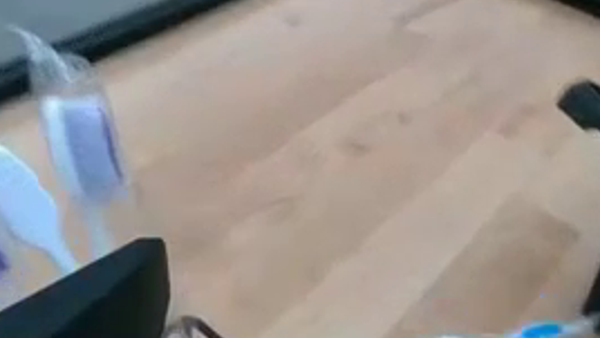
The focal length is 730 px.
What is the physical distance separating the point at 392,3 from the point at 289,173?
0.839 feet

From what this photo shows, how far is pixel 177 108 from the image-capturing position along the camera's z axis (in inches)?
20.00

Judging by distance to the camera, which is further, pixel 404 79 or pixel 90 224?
pixel 404 79

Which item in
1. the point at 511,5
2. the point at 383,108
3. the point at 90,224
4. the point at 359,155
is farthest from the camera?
the point at 511,5

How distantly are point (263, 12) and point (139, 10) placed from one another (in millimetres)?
104

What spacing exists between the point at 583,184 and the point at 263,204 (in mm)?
212

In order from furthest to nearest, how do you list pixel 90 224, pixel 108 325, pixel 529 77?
pixel 529 77 → pixel 90 224 → pixel 108 325

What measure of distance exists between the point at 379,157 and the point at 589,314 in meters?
0.165

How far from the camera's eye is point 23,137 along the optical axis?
47.3cm

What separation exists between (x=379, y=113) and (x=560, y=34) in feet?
0.711

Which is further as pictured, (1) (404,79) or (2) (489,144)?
(1) (404,79)

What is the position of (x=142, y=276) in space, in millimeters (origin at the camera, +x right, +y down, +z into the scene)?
(-20, 14, 96)

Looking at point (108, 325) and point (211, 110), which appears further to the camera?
point (211, 110)

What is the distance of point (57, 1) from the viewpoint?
2.348 metres

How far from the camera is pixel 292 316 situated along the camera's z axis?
0.381m

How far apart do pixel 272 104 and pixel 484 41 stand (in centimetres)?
20.7

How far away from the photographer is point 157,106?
50.9 centimetres

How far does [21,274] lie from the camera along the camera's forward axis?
0.634 ft

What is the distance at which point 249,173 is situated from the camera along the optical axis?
0.463m

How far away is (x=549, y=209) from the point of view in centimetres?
45.4

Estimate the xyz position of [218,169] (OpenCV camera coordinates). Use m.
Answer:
(-0.051, 0.000, 0.463)

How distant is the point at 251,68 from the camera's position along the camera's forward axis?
0.554m

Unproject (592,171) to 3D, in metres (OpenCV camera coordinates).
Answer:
(0.199, 0.001, 0.484)
